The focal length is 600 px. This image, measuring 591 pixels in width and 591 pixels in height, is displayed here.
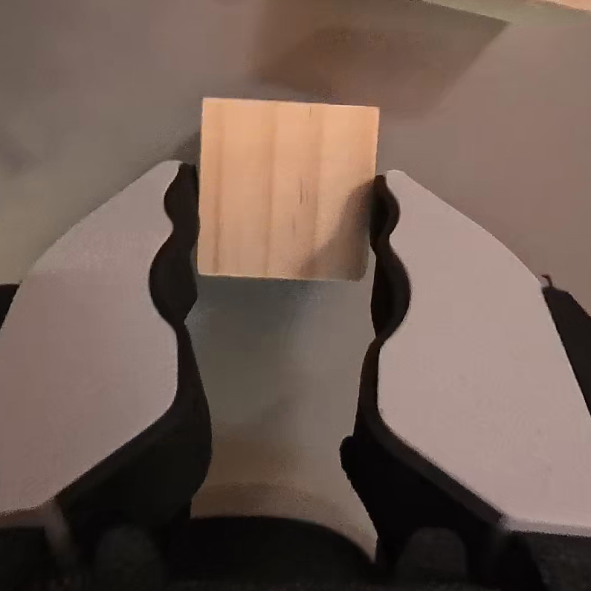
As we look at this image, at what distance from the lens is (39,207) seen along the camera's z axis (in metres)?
0.183

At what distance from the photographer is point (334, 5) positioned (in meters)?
0.159

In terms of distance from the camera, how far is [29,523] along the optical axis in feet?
0.211

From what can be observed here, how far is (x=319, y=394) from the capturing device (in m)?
0.210

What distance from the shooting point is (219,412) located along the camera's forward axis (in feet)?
0.698

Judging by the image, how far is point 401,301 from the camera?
0.092 m

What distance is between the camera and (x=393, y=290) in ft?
0.317

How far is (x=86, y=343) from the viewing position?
0.083 m

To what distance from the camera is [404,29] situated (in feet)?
0.531
